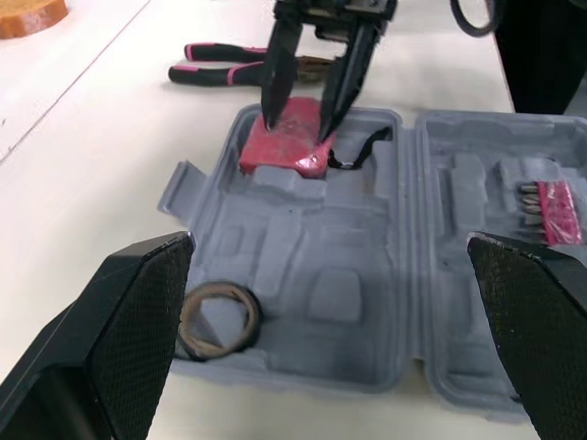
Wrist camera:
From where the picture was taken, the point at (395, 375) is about 17.4 cm away.
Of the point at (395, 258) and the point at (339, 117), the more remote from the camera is the point at (339, 117).
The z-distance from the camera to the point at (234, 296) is 20.8 cm.
